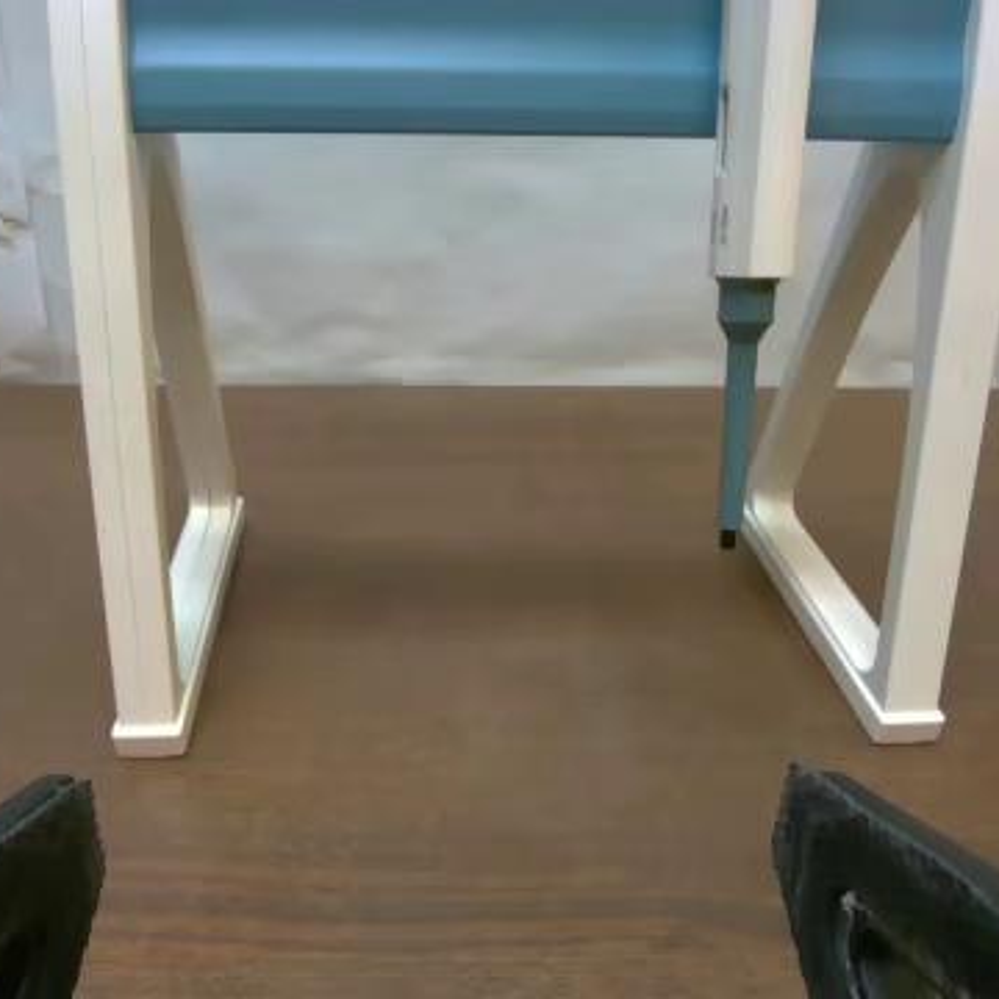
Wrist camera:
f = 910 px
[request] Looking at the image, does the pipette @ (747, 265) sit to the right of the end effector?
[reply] Yes
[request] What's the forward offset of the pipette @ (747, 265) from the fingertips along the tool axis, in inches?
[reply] Around 7.3 inches
